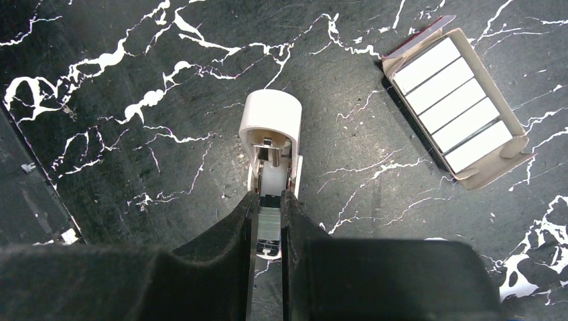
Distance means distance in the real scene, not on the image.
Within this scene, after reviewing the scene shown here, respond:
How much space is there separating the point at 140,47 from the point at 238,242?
147 mm

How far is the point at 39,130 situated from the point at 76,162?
3.1 centimetres

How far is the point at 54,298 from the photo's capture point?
0.030 meters

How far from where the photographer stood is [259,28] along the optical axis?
163mm

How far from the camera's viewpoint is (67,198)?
190mm

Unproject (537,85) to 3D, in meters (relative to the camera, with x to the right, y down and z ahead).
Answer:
(0.137, -0.043, 0.156)

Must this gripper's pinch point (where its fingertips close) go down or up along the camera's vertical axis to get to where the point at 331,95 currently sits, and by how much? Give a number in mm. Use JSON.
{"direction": "up", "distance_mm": 57}

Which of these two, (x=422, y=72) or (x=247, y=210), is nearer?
(x=247, y=210)

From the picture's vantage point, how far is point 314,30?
0.529 feet

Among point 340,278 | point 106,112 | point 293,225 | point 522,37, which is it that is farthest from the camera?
point 106,112

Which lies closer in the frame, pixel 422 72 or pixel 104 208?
pixel 422 72

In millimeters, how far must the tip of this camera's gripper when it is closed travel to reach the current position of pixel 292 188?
13

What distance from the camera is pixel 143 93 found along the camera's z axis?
0.175m

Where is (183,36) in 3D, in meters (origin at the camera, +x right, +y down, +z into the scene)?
(-0.058, -0.074, 0.168)

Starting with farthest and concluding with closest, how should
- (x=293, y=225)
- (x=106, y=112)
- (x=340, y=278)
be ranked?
(x=106, y=112)
(x=293, y=225)
(x=340, y=278)

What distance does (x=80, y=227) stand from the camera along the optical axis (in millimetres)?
192

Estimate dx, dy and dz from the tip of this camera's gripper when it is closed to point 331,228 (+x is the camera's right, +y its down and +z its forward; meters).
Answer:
(0.036, 0.022, 0.029)

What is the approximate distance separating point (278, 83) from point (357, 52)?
0.154 ft

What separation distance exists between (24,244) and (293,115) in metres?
0.222

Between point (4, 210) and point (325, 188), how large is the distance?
0.218 meters

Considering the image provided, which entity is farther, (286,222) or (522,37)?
(522,37)

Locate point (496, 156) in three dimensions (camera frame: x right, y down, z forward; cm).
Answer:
(11.7, -0.4, 15.8)

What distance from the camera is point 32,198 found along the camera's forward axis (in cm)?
19.4

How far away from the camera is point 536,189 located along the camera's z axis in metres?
0.165

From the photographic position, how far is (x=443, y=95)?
155 millimetres

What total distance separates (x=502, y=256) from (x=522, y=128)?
7.8 centimetres

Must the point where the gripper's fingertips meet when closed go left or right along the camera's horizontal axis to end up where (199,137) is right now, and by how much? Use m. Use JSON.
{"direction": "left", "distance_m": 0.044}
